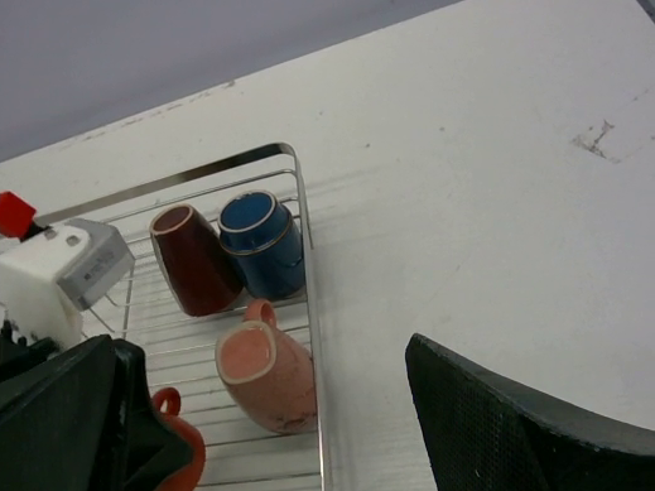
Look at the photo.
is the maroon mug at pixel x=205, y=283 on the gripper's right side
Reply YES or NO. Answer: NO
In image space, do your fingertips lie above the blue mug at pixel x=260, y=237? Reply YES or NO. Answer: NO
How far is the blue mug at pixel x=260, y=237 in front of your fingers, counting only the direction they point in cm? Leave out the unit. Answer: 18.9
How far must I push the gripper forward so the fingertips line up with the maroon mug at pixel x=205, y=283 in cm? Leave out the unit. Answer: 18.8
